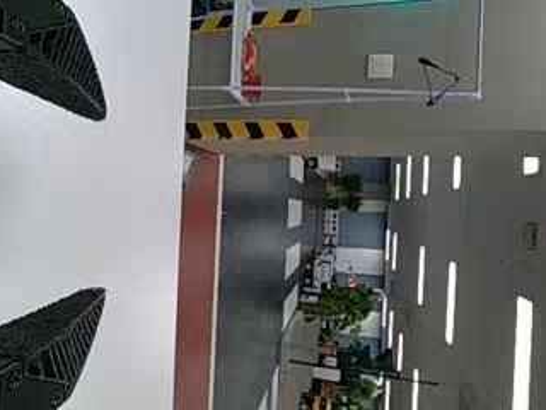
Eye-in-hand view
The photo places the surface at <210, 149> at a depth of 2.68 metres.
The estimated depth of the surface at <198, 376> from the camera is 3.04 metres.
The depth of the surface at <512, 236> minus the depth of the surface at <4, 158> comes out to 3.82 metres.
In this image, the depth of the surface at <311, 77> is roughly 2.04 metres.
As far as I can tell, the surface at <261, 134> is 2.12 metres from the camera.
The surface at <261, 176> lies at roughly 4.75 metres from the camera.
The vector from the surface at <261, 176> to the surface at <261, 134> has a length of 2.64 metres.
